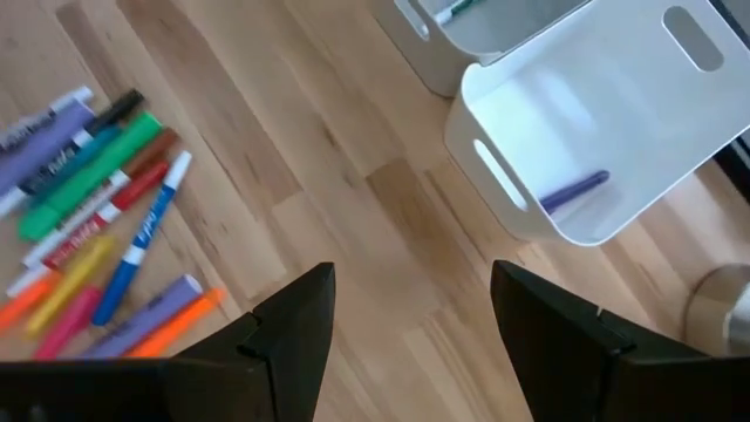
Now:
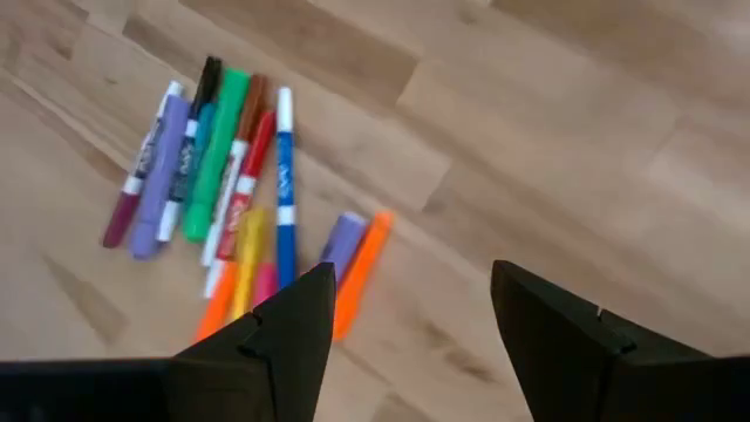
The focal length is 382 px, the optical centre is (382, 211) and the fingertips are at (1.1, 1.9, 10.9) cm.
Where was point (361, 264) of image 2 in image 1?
[180, 323]
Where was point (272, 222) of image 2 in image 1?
[118, 254]
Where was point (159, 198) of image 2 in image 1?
[10, 180]
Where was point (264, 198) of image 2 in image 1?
[121, 231]
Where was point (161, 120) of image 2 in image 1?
[54, 114]
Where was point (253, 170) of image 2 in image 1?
[123, 203]
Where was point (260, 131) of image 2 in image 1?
[147, 175]
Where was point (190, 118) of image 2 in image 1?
[85, 129]
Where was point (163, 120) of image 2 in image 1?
[57, 115]
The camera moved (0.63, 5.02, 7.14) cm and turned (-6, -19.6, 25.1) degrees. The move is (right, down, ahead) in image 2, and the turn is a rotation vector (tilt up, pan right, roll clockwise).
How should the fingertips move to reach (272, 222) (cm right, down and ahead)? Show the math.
In image 1: (118, 254)
Lens distortion: small
With the camera's turn undone = (118, 254) rotated by (6, 19.6, -25.1) degrees = (305, 277)
Disparity in y = 277 - 222 = 55 px
Pixels from centre = 277 - 211 = 66 px
Depth = (focal length * move down - pixels from centre * move ahead) / disparity = (382 * 5.02 - 66 * 7.14) / 55 = (1917.64 - 471.24) / 55 = 1446.4 / 55 = 26.3 cm
Right of the camera = (x - centre x) * depth / focal length = (272 - 382) * 26.3 / 382 = -7.6 cm
Down from the camera = (y - centre y) * depth / focal length = (222 - 211) * 26.3 / 382 = 0.8 cm
Offset = (right, down, depth) - fingertips = (-7.6, 0.8, 26.3) - (1.1, 1.9, 10.9) = (-8.7, -1.1, 15.4) cm
Would the fingertips close on that exact spot? no
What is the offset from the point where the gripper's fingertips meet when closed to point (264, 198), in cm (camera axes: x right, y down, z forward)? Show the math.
In image 1: (121, 231)
Lens distortion: small
With the camera's turn undone = (121, 231) rotated by (6, 19.6, -25.1) degrees = (299, 259)
Disparity in y = 259 - 198 = 61 px
Pixels from centre = 259 - 211 = 48 px
Depth = (focal length * move down - pixels from centre * move ahead) / disparity = (382 * 5.02 - 48 * 7.14) / 61 = (1917.64 - 342.72) / 61 = 1574.92 / 61 = 25.8 cm
Right of the camera = (x - centre x) * depth / focal length = (264 - 382) * 25.8 / 382 = -8.0 cm
Down from the camera = (y - centre y) * depth / focal length = (198 - 211) * 25.8 / 382 = -0.9 cm
Offset = (right, down, depth) - fingertips = (-8.0, -0.9, 25.8) - (1.1, 1.9, 10.9) = (-9.1, -2.8, 14.9) cm
Would the fingertips close on that exact spot? no
